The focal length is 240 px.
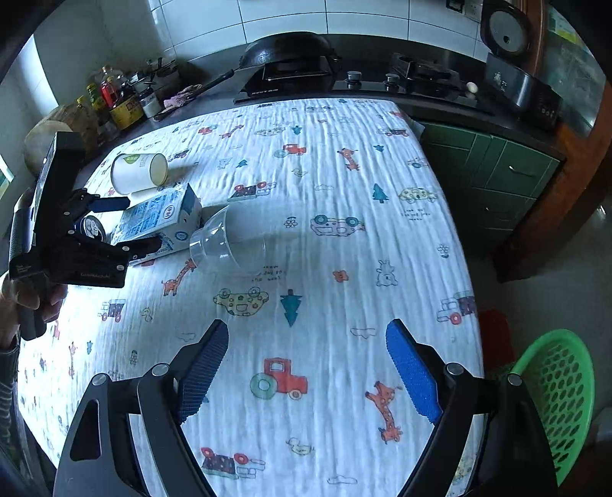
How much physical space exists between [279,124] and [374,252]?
0.950ft

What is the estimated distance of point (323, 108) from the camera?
0.376m

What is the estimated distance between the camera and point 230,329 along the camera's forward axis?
0.188m

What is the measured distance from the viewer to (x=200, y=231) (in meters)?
0.205

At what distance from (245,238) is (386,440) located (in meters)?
0.224

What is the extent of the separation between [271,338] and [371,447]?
120 millimetres

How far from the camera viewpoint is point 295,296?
198mm

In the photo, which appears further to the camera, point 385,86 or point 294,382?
point 385,86

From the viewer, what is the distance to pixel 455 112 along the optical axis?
1.338 ft

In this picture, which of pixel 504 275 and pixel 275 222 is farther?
pixel 504 275

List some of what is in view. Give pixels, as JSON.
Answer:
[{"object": "can", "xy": [92, 228]}, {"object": "basket", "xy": [555, 398]}]

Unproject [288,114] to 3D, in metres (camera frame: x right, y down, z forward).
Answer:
(-0.031, -0.267, 0.371)

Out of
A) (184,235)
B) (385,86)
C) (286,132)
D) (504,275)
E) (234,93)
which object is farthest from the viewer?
(504,275)

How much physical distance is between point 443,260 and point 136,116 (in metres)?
0.950

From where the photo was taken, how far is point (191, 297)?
0.206 metres

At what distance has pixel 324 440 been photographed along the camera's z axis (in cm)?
13.6

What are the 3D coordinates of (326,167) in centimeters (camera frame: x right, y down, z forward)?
(2.6, -11.7, 27.9)

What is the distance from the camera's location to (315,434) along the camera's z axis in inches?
5.49
